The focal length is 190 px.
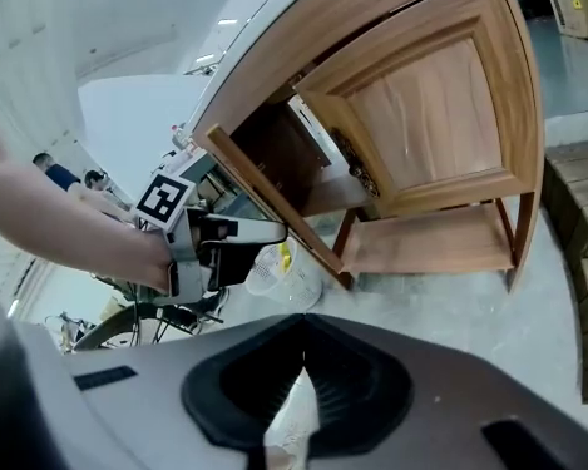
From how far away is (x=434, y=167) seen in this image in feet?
0.749

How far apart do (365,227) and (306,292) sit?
365 mm

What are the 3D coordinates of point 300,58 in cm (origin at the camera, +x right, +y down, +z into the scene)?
(0.5, -22.7, 18.8)

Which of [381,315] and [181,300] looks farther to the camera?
[381,315]

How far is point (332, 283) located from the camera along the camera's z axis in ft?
2.708

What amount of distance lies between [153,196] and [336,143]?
10.55 inches

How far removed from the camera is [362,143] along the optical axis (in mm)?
255

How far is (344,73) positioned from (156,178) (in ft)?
0.904

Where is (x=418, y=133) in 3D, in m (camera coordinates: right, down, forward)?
(0.165, -0.135, 0.203)

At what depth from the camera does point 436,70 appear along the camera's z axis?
0.132 metres

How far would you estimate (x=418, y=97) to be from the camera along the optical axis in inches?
6.58

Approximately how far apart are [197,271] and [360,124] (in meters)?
0.291

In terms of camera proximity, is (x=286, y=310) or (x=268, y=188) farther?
(x=286, y=310)

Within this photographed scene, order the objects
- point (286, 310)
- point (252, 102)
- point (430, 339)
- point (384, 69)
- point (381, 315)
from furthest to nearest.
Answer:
point (286, 310) → point (381, 315) → point (430, 339) → point (252, 102) → point (384, 69)

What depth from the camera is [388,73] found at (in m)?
0.163

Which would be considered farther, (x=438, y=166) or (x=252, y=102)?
(x=252, y=102)

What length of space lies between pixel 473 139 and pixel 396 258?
0.448m

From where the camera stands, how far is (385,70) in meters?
0.161

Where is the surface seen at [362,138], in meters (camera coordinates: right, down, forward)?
(0.101, -0.143, 0.249)

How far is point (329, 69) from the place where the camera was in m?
0.187

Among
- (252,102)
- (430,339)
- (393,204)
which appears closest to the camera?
(252,102)

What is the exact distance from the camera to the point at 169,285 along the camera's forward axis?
0.705 ft

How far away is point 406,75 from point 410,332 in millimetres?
657
